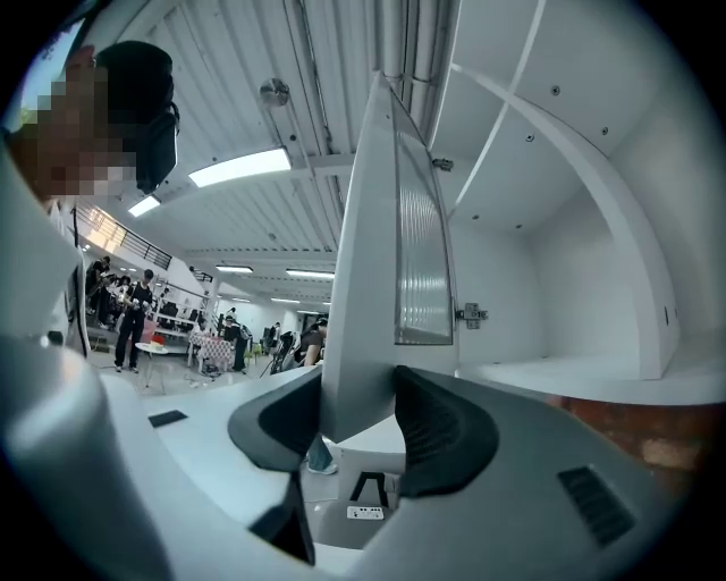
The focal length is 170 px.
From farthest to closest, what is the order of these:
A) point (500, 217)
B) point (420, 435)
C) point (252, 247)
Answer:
point (252, 247) > point (500, 217) > point (420, 435)

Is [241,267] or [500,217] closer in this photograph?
[500,217]

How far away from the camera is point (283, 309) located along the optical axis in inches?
183.30

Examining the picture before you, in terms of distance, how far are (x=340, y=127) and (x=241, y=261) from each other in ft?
12.199

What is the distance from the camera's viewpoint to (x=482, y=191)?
26.2cm

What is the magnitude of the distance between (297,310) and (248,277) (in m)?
1.652

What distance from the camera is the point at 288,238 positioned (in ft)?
9.504

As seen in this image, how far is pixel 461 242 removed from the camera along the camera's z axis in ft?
1.116

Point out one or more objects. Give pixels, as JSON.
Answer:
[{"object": "white cabinet door", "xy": [373, 284]}]

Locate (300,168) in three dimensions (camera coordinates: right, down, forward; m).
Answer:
(-0.590, -1.091, 1.346)

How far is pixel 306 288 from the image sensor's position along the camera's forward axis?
4.535 metres

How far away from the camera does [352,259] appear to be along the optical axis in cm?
8.7

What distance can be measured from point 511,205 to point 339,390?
43.5 centimetres

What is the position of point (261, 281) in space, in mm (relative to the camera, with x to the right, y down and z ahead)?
(-2822, -135, 4314)

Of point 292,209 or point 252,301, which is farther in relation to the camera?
point 252,301

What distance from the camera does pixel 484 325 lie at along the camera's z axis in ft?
0.927

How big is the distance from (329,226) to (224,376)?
4.300 meters

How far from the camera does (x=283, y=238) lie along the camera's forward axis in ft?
9.556
